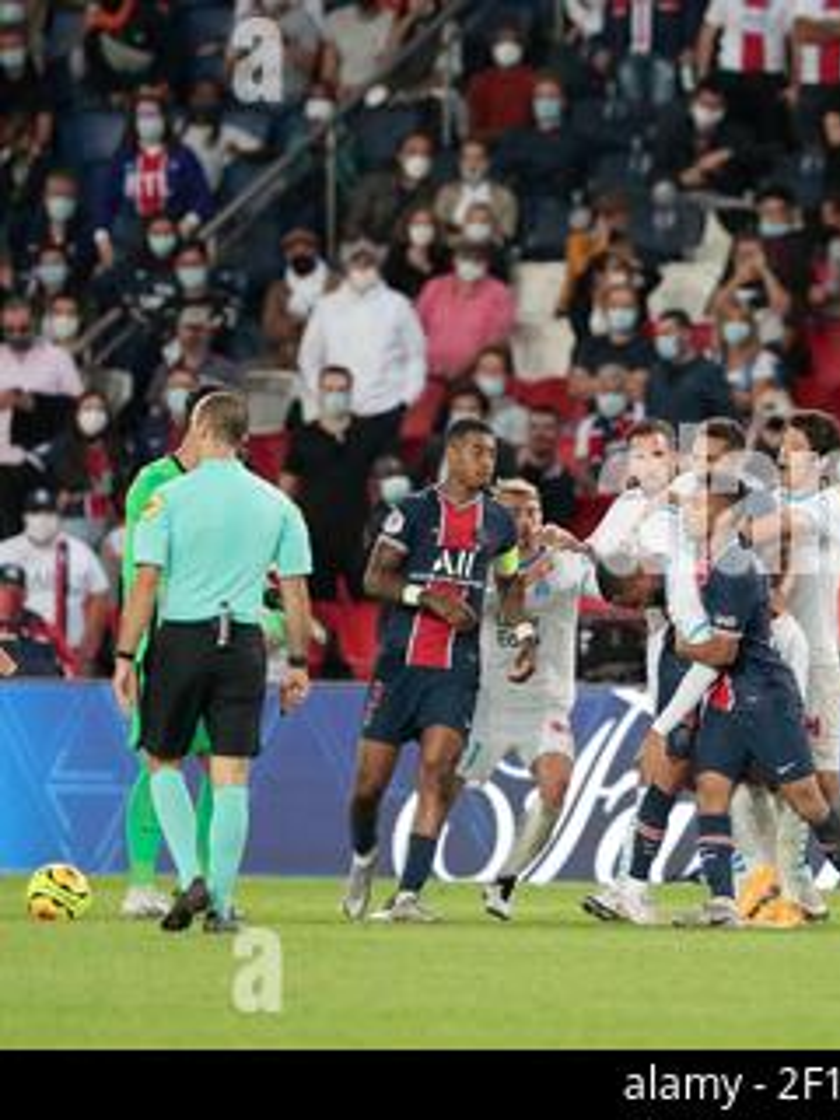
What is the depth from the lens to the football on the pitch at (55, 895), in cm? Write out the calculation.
Edges: (26, 891), (92, 891)
True span across the line of sight ≈ 32.6 cm
Apparent span = 92 − 26 = 66 px
Focal length ≈ 4050 px
Depth = focal length × true span ÷ apparent span = 4050 × 32.6 ÷ 66 = 2000.5 cm
